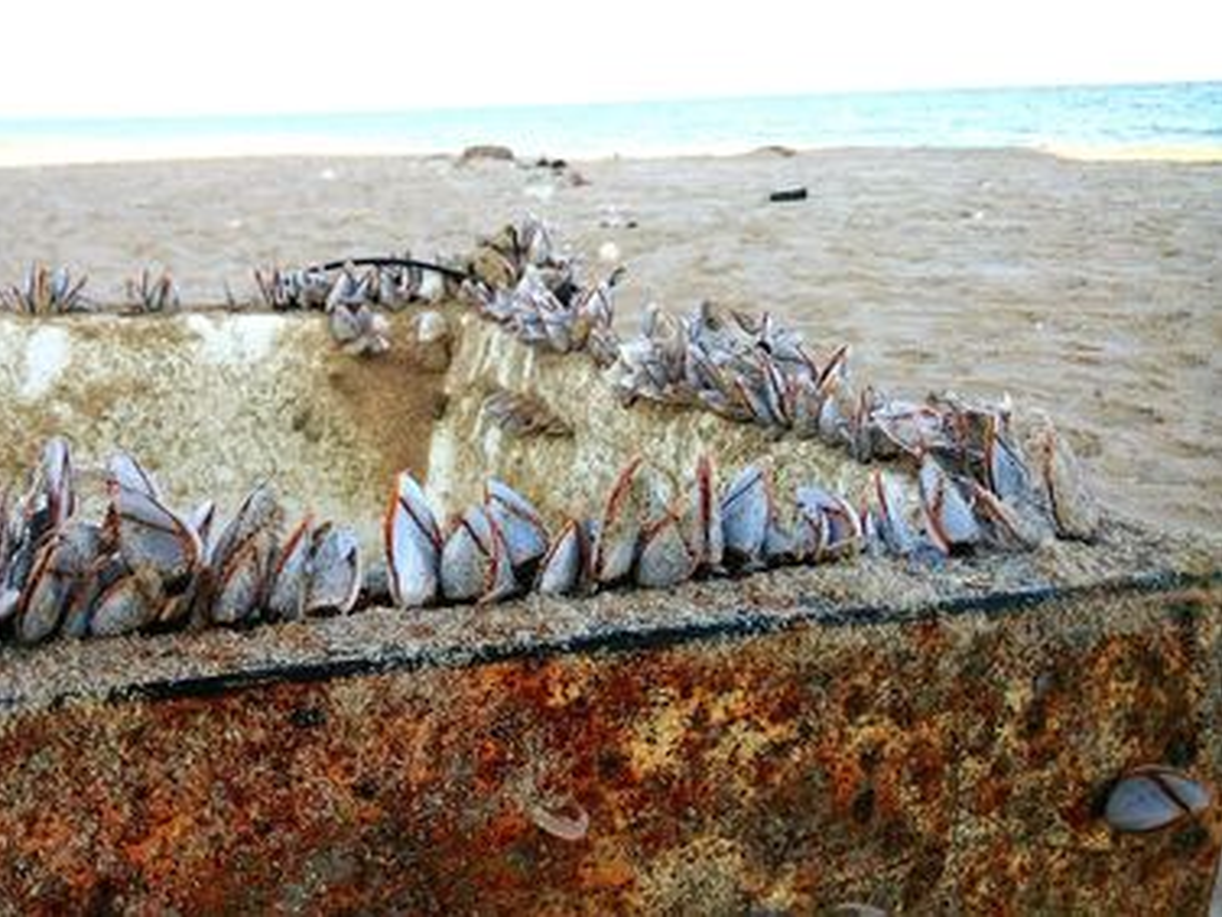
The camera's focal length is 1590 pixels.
1. How much length does the seashell at (411, 544) have, in inches? Digits only.
1.5
2. camera to the seashell at (411, 544) distance pls
Measure in inches. Digits only.
17.7
